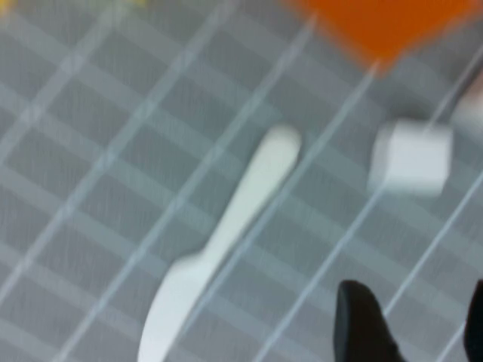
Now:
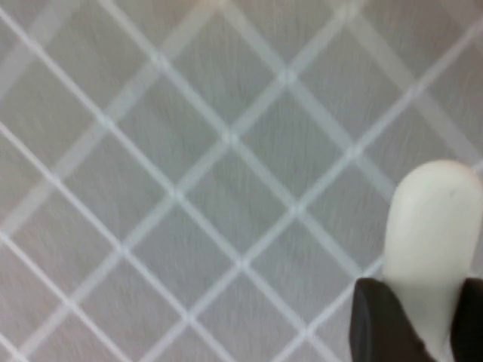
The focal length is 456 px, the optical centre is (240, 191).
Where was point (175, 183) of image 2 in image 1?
out of view
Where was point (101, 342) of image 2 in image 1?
out of view
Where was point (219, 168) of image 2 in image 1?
[29, 143]
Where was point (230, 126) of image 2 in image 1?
[30, 105]
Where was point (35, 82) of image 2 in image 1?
out of view
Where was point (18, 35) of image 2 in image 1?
out of view
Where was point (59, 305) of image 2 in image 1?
out of view
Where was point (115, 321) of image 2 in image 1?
out of view
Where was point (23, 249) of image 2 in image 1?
out of view
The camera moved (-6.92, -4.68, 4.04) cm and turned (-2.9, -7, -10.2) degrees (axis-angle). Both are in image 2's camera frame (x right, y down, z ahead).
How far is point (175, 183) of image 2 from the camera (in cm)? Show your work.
In image 1: out of view, so can't triangulate
Depth ≈ 23.3 cm
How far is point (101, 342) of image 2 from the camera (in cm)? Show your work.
In image 1: out of view, so can't triangulate
Depth ≈ 24.3 cm
